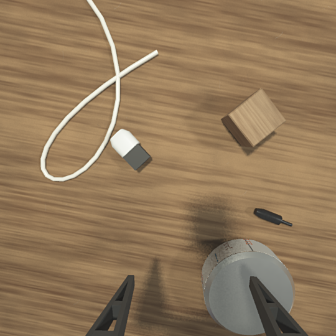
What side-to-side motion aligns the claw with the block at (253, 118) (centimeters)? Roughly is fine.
Right 5 centimeters.

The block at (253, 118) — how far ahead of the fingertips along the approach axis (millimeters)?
About 72 millimeters.

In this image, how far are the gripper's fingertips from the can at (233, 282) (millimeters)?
About 77 millimeters.

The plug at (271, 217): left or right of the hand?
Right.

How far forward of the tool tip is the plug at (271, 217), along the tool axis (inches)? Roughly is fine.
About 3 inches.

